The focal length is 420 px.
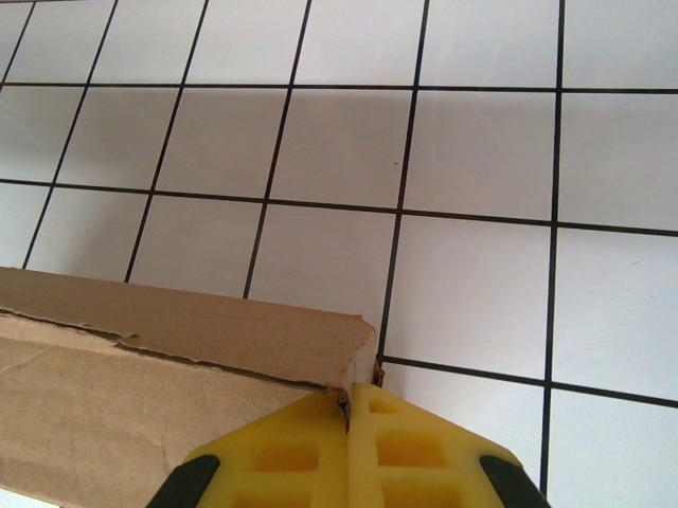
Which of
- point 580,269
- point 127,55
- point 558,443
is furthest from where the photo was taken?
point 127,55

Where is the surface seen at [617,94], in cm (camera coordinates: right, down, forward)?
(18.9, -11.2, 28.2)

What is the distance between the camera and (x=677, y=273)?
24.6 cm

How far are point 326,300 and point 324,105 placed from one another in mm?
153

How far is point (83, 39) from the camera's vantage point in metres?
0.399

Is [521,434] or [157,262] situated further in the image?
[157,262]

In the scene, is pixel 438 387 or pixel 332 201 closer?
pixel 438 387

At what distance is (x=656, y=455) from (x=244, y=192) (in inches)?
12.02

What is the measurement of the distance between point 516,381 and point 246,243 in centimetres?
20.2

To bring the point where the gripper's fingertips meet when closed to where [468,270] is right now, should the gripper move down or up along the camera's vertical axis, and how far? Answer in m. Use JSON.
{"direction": "up", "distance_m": 0.027}

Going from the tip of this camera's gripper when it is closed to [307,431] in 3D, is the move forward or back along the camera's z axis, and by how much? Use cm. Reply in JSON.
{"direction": "back", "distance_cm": 2.2}

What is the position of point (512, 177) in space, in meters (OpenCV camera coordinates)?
(0.117, -0.055, 0.281)

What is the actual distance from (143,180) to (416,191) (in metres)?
0.220

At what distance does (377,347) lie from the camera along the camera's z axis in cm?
26.9

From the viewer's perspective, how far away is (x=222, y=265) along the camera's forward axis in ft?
1.004

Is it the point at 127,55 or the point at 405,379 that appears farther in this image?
the point at 127,55

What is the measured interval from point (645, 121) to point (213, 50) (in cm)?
33.7

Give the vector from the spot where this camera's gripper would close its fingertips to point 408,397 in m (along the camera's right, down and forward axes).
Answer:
(0.041, 0.051, 0.164)

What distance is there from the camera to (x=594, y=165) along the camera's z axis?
27.2cm

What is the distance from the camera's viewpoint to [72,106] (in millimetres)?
378

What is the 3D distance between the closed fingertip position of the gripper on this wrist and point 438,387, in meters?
0.178

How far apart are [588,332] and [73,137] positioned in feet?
1.413

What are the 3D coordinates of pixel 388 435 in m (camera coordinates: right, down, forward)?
(0.008, 0.030, 0.070)

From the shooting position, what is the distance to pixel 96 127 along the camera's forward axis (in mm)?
366

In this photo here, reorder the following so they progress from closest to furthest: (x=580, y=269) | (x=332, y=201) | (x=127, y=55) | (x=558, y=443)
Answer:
(x=558, y=443) → (x=580, y=269) → (x=332, y=201) → (x=127, y=55)

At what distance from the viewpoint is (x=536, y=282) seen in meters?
0.260

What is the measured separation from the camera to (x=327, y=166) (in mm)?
310
